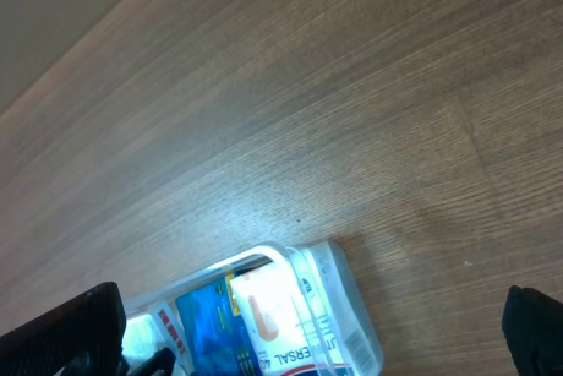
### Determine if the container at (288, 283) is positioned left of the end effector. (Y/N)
Y

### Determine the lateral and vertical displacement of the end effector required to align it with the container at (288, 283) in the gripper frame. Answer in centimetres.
left: 2.8 cm, down: 13.5 cm

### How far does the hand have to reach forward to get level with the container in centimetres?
15.6 cm

